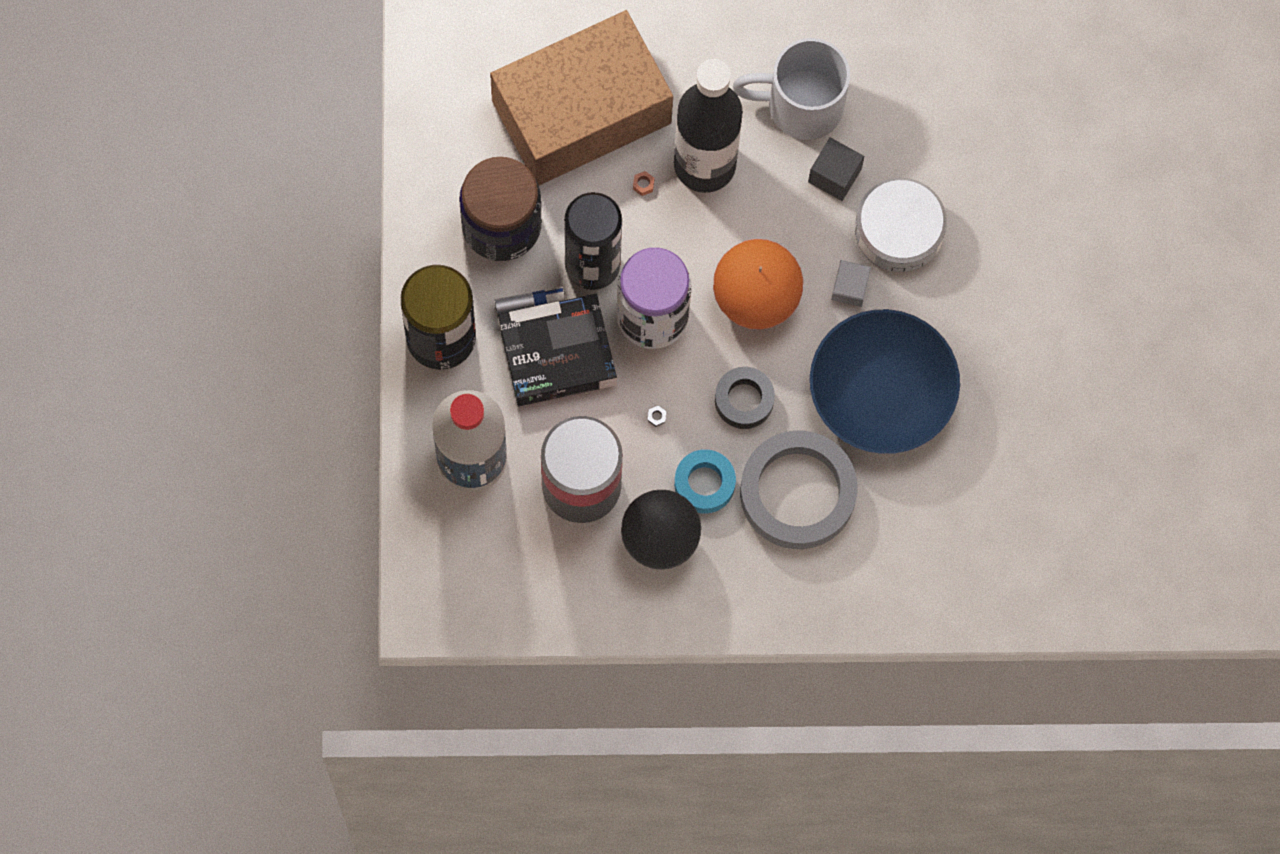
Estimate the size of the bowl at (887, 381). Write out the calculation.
Real size ~ 13.9 cm
Edges: (810, 381), (959, 381)
Apparent size = 959 - 810 = 149 px
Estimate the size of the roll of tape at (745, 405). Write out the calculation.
Real size ~ 5.8 cm
Edges: (745, 367), (745, 428)
Apparent size = 428 - 367 = 61 px
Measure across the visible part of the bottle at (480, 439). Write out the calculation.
Real size ~ 6.3 cm
Edges: (435, 443), (505, 438)
Apparent size = sqrt((505 - 435)**2 + (443 - 438)**2) = 70 px
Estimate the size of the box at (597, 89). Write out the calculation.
Real size ~ 15.2 cm
Edges: (508, 131), (655, 63)
Apparent size = sqrt((655 - 508)**2 + (131 - 63)**2) = 162 px
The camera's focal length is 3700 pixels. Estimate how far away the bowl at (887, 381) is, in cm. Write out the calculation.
Depth = focal length * real size / apparent size = 3700 * 13.9 / 149 = 345.2 cm
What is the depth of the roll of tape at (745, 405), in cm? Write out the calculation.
Depth = focal length * real size / apparent size = 3700 * 5.8 / 61 = 351.8 cm
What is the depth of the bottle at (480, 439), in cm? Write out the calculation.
Depth = focal length * real size / apparent size = 3700 * 6.3 / 70 = 333.0 cm
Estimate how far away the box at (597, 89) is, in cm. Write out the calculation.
Depth = focal length * real size / apparent size = 3700 * 15.2 / 162 = 347.2 cm
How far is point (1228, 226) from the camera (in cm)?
352.0
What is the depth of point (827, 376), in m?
3.46
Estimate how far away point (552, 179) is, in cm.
352.0
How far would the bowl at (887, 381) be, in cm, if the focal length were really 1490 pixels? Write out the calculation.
Depth = focal length * real size / apparent size = 1490 * 13.9 / 149 = 139.0 cm
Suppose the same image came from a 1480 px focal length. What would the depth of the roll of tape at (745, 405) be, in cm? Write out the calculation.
Depth = focal length * real size / apparent size = 1480 * 5.8 / 61 = 140.7 cm
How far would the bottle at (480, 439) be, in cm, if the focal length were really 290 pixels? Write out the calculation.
Depth = focal length * real size / apparent size = 290 * 6.3 / 70 = 26.1 cm
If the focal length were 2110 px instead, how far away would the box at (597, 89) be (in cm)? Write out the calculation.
Depth = focal length * real size / apparent size = 2110 * 15.2 / 162 = 198.0 cm
